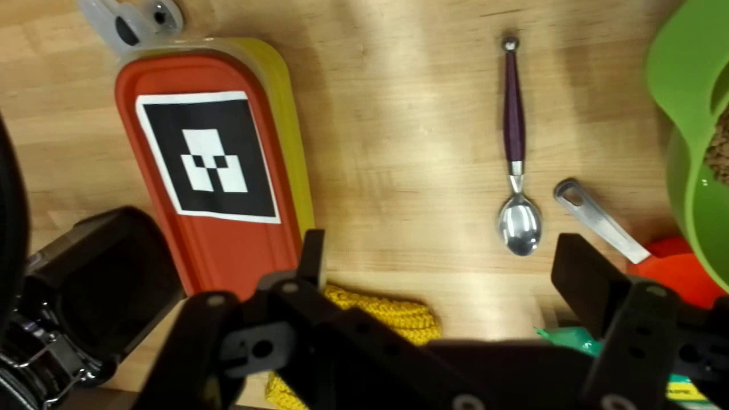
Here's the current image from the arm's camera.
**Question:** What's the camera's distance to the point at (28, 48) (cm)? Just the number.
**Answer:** 36.5

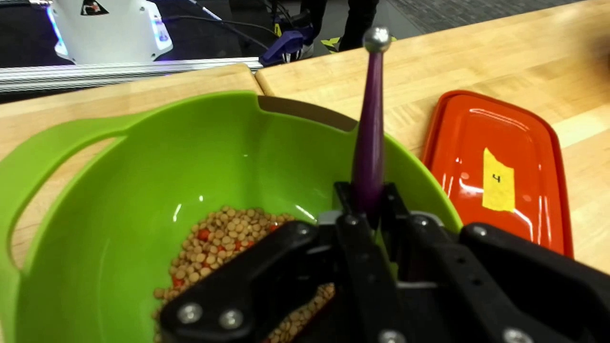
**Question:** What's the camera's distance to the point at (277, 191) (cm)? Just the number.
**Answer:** 24.0

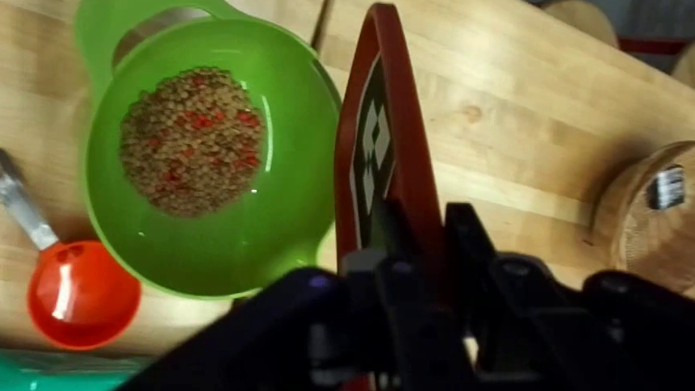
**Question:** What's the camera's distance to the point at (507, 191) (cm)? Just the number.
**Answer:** 63.7

